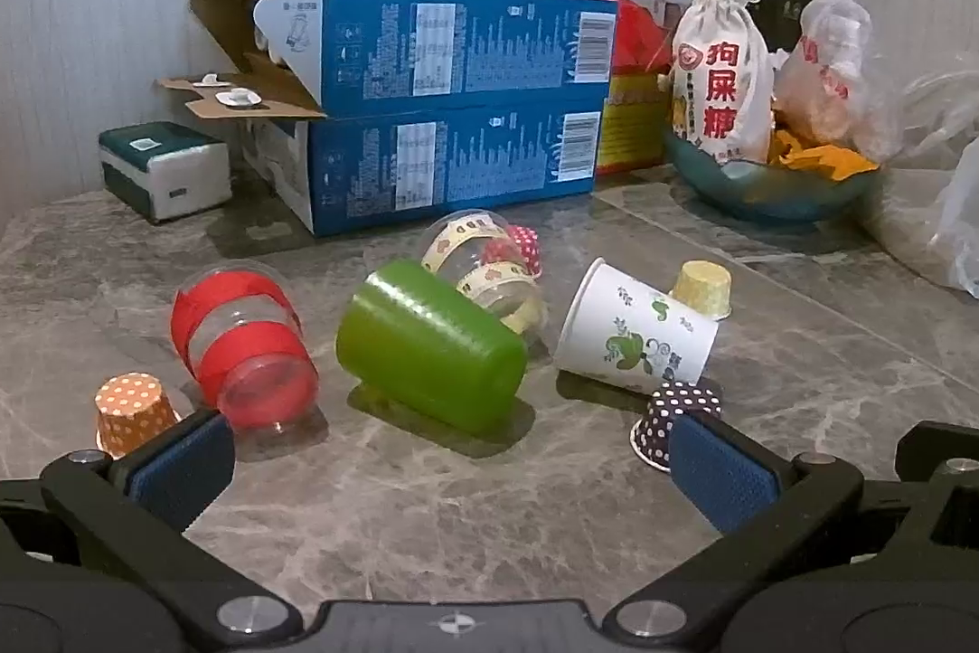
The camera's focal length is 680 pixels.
the grey marble-patterned table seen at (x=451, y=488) / the green plastic cup seen at (x=430, y=345) distance: 7 cm
the grey marble-patterned table distance to camera: 31 cm
range to the green plastic cup: 32 cm
physical length of the green plastic cup: 10 cm
true width of the green plastic cup: 6 cm
